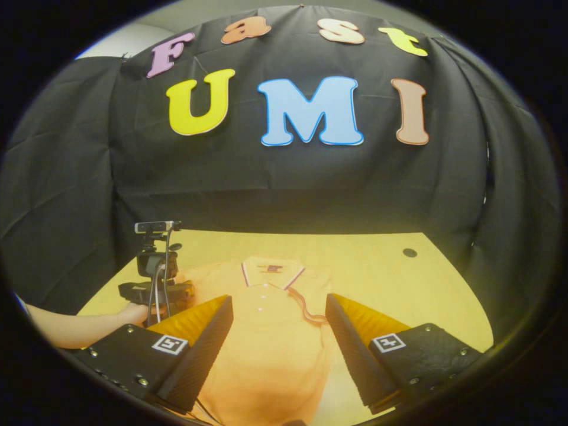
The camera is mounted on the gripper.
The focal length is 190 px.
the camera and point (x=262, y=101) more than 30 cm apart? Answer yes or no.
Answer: yes
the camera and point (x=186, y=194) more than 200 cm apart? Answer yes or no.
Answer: no
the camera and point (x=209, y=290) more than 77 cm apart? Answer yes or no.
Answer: no
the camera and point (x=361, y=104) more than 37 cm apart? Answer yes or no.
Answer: yes
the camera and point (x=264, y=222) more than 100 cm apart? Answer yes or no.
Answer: no
